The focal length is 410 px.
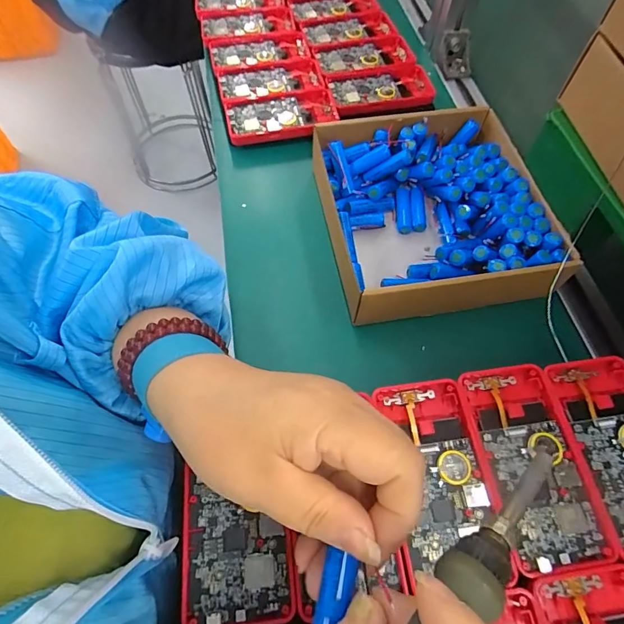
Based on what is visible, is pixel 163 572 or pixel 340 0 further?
pixel 340 0

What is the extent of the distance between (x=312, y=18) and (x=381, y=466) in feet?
2.013

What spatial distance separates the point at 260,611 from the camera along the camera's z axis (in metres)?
0.229

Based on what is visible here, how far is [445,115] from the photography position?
0.419 m

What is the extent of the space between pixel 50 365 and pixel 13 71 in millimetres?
2133

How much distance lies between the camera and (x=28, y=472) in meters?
0.144

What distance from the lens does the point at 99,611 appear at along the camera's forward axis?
182 millimetres

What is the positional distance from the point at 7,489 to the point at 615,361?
36.1 cm

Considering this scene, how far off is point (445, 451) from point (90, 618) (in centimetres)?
20.9

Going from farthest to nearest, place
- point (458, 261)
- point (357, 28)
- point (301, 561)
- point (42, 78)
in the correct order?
point (42, 78) > point (357, 28) > point (458, 261) > point (301, 561)

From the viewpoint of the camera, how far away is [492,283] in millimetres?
330

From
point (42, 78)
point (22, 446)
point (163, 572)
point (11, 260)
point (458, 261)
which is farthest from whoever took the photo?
point (42, 78)

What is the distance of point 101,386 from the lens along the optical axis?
221mm

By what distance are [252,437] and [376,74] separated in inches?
19.41

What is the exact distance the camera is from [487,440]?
0.896 ft

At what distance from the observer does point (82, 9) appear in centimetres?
93.6

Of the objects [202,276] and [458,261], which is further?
[458,261]

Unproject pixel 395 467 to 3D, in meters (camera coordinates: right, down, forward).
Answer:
(0.030, 0.057, 0.150)

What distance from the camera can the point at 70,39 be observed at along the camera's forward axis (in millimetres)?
1609

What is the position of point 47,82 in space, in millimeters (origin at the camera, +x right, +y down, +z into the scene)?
(-1105, -960, 1720)

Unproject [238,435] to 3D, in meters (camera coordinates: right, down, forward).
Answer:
(-0.029, 0.048, 0.161)

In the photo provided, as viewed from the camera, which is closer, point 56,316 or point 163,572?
point 56,316

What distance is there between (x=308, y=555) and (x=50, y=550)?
11.3 cm
